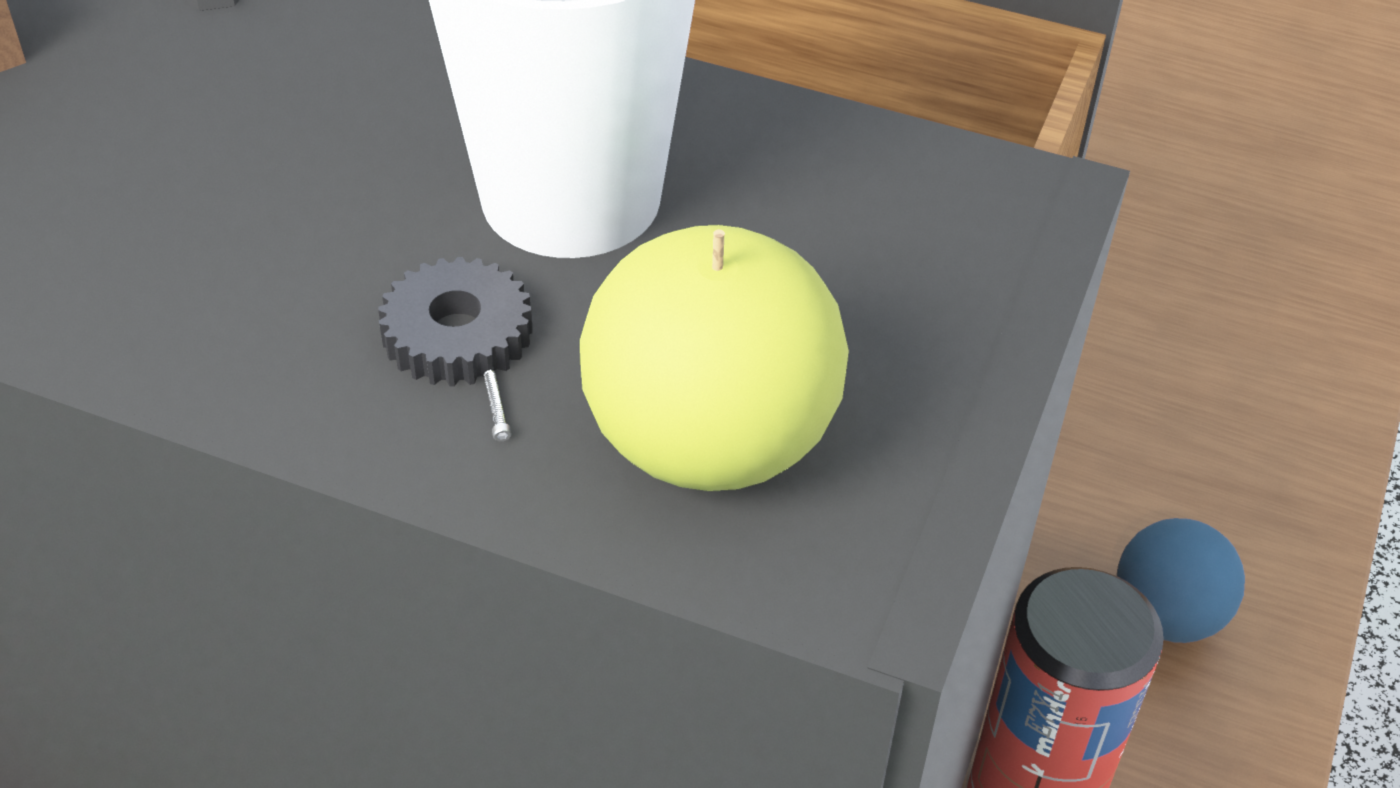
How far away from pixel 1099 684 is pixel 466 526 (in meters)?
0.279

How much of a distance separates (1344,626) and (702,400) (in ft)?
1.654

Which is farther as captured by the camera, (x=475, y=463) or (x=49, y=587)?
(x=49, y=587)

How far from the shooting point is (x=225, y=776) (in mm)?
557

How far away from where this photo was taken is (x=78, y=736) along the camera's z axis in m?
0.581

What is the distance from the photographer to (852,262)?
1.560 ft

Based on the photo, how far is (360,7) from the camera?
0.552 metres

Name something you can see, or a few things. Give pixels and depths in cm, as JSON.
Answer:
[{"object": "ball", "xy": [1185, 576], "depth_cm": 73.2}]

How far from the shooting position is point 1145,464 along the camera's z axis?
841 millimetres

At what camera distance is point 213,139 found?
1.656ft

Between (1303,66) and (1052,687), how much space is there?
0.608 metres

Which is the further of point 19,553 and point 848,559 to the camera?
point 19,553

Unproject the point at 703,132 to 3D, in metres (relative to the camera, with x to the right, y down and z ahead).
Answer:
(0.001, -0.078, 0.513)

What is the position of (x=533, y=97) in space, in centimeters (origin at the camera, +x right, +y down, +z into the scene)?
(-4.1, -7.3, 42.5)

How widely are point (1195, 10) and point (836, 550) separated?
31.72 inches

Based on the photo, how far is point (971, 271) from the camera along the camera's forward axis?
1.555ft

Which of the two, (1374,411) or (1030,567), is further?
(1374,411)

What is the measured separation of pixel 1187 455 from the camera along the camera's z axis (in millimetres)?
845
